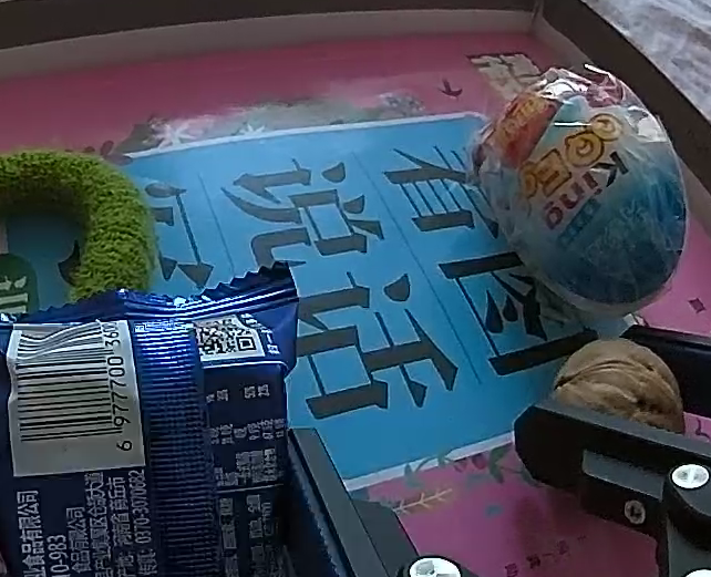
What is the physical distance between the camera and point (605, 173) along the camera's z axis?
16.1 centimetres

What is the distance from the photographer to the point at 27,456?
0.318ft

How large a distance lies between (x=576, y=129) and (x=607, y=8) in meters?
0.204

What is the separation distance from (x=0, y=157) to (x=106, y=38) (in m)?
0.076

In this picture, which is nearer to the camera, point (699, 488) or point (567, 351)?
point (699, 488)

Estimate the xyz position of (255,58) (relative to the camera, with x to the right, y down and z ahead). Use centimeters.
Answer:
(-3.3, -8.3, 23.7)

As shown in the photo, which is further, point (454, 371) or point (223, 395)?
point (454, 371)

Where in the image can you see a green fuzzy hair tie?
[8, 238]

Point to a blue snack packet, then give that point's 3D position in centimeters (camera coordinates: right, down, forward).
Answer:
(141, 460), at (-3.3, 2.8, 10.4)

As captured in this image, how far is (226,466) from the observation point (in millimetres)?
110

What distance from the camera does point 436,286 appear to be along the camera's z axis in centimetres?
18.7

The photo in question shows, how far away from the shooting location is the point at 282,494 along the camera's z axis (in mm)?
113

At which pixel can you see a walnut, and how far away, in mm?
(622, 388), 147 mm

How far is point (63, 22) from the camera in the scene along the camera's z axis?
20.4 cm

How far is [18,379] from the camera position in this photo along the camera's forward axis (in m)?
0.101

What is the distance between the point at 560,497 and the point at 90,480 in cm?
11.0

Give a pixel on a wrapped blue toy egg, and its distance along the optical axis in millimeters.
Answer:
[584,194], 163 millimeters

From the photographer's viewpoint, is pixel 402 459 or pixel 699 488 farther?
pixel 402 459

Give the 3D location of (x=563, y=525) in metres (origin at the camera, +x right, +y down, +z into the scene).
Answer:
(0.052, 0.054, 0.151)

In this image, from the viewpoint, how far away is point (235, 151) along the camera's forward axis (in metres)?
0.204

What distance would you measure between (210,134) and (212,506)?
13.3cm
